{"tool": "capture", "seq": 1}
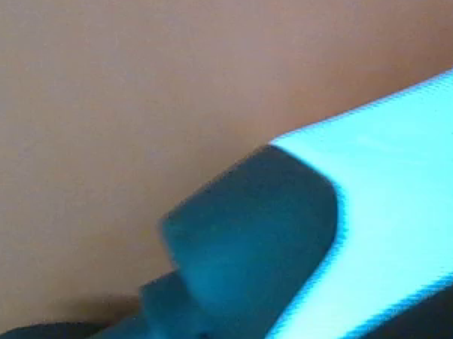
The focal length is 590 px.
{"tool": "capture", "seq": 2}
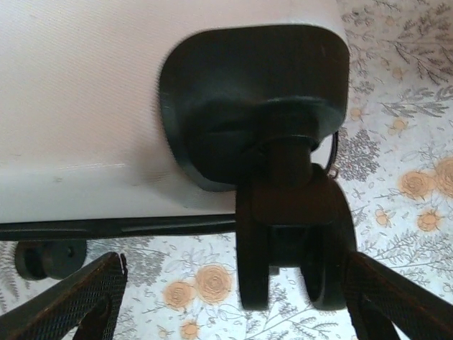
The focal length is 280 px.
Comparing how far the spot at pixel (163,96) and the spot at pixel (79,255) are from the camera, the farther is the spot at pixel (79,255).
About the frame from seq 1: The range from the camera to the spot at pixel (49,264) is 13.7 cm.
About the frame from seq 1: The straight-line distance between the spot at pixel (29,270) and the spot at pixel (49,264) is 0.5 cm.
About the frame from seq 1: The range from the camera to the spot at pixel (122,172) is 13.4 cm.
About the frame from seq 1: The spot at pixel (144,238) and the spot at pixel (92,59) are 4.3 cm apart.
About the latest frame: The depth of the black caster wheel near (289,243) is 10.8 cm.
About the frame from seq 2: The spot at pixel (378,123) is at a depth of 31.1 cm.
